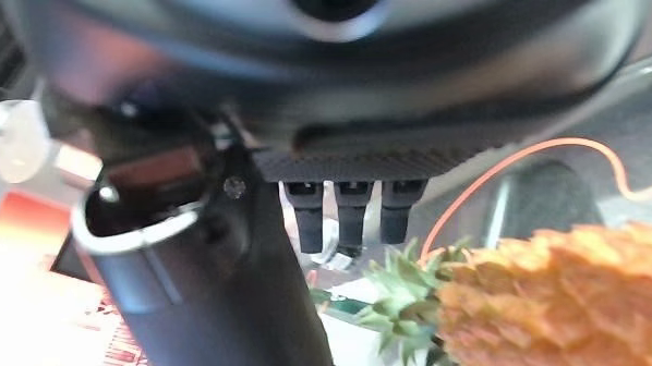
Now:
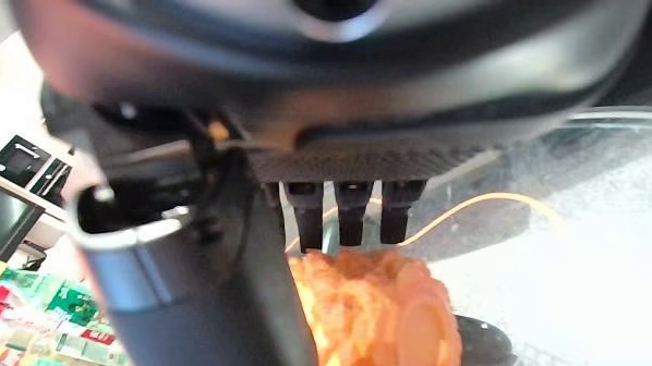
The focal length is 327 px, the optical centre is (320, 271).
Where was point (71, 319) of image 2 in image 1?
hidden
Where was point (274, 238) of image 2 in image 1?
on the gripper
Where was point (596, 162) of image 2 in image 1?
out of view
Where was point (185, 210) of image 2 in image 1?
moved
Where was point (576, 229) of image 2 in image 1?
out of view
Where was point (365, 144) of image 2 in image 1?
on the gripper
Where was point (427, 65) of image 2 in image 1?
on the gripper
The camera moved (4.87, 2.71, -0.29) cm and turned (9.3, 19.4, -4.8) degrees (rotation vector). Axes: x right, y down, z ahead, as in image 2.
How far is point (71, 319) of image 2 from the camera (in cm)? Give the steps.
Match in image 1: hidden, so can't triangulate
Depth ≈ 47.4 cm
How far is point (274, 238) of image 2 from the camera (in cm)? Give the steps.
Match in image 1: it moves with the camera, so can't triangulate
Depth ≈ 6.5 cm
